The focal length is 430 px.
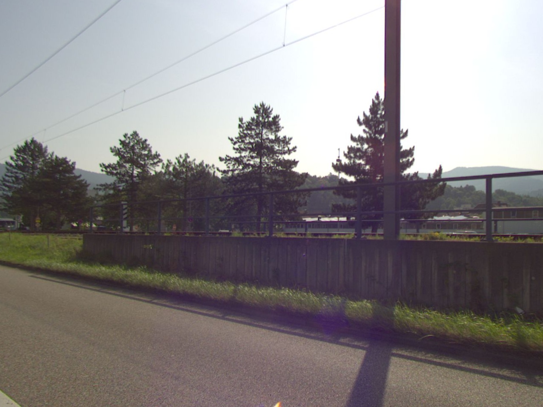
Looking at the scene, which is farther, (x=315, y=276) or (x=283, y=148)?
(x=283, y=148)

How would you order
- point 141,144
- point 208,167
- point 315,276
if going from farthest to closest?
1. point 141,144
2. point 208,167
3. point 315,276

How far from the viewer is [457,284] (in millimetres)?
6317

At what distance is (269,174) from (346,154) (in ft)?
26.0

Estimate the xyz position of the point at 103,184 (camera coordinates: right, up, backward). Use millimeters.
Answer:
(-19450, 2119, -52094)

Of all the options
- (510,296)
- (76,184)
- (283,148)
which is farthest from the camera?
(76,184)

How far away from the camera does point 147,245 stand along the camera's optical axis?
12886 mm

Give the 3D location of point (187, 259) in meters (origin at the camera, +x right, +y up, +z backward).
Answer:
(-2.17, -1.44, -11.43)

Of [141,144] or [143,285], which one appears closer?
[143,285]

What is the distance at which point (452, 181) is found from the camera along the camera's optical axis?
21.7 feet

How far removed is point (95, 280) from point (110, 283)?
3.13 feet

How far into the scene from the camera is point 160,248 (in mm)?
12395

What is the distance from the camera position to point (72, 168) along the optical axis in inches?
2762

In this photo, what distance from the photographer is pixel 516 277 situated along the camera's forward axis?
5.71 meters

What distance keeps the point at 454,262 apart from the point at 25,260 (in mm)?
16290

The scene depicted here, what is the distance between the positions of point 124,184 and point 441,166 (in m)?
37.3

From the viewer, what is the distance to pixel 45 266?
14.7 meters

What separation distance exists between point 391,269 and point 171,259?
680 cm

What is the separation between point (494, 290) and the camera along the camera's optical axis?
595 centimetres

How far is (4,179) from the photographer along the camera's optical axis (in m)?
77.9

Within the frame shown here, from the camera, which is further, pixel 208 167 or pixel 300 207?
pixel 208 167

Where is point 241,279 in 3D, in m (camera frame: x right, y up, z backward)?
(-0.65, -1.66, -9.69)

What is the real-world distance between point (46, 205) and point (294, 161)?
4821 centimetres
